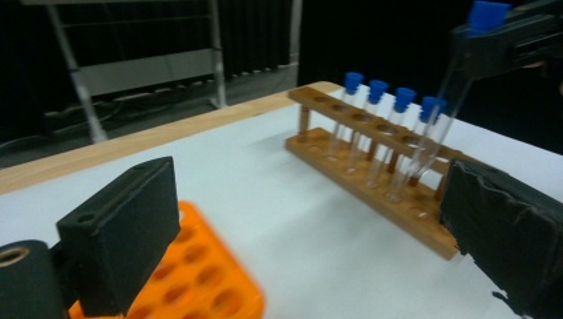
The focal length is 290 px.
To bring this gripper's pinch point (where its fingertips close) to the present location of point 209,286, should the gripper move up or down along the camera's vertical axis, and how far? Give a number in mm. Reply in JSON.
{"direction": "down", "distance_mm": 74}

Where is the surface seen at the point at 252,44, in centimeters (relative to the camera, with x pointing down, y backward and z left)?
(-97.0, -241.7, 24.2)

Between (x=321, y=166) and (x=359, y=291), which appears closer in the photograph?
(x=359, y=291)

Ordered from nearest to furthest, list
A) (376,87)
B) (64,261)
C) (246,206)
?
1. (64,261)
2. (376,87)
3. (246,206)

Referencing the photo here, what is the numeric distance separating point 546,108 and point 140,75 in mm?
1742

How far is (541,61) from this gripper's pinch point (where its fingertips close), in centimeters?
14.9

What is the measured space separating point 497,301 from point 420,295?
62 millimetres

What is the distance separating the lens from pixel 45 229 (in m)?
0.278

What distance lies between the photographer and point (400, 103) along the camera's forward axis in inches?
10.57

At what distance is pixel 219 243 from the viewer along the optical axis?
0.692 ft

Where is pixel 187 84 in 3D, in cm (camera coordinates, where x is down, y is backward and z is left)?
(-59.1, -224.4, 73.2)

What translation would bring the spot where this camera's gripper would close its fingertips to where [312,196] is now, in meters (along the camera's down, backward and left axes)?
(0.034, -0.217, -0.026)

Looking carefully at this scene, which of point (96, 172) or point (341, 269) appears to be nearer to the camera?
point (341, 269)

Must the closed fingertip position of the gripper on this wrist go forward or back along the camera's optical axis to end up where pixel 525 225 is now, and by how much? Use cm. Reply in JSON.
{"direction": "back", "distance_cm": 5.3}

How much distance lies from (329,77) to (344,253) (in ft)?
4.250

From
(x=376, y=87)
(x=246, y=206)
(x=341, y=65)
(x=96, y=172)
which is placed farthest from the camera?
(x=341, y=65)

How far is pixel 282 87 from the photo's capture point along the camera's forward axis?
7.708 ft

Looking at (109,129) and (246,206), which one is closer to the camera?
(246,206)

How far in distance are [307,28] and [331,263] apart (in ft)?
4.644

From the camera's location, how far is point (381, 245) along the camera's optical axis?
10.84 inches

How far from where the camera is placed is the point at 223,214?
30.3 centimetres

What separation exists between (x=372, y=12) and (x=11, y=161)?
6.004ft

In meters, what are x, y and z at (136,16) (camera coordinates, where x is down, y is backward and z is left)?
(-0.866, -1.727, 0.879)

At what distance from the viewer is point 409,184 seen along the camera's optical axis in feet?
1.078

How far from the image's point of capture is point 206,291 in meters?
0.182

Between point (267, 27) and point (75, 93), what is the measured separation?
1.510 metres

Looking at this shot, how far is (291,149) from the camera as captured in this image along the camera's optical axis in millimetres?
400
